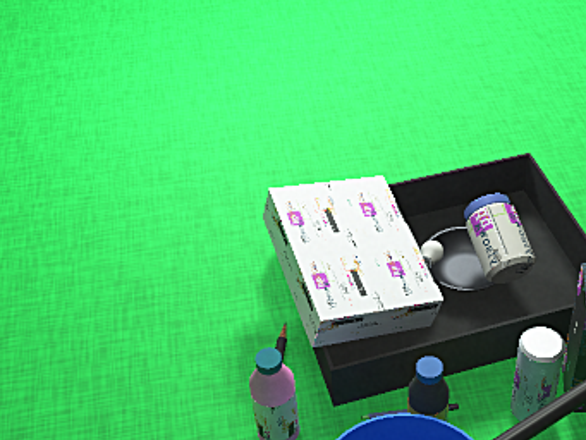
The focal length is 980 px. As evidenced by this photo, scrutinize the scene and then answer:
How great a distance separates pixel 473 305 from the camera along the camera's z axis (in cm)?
134.0

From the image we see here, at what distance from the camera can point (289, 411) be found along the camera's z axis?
45.77 inches

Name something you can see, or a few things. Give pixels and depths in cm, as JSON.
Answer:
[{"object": "can", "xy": [537, 370], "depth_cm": 111.6}, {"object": "bottle", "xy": [274, 399], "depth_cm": 113.4}]

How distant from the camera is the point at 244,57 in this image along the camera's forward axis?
181.6 centimetres

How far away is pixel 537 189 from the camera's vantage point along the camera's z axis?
4.749 ft

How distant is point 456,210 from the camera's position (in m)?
1.478

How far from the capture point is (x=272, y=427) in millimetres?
1172

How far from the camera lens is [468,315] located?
4.354ft

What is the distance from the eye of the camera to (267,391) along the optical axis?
3.708 feet
